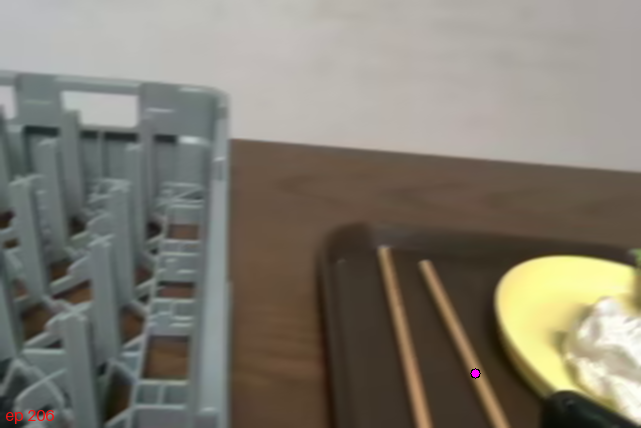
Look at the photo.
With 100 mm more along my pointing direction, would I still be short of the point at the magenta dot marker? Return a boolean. True
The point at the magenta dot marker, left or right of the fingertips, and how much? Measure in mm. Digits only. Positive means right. 122
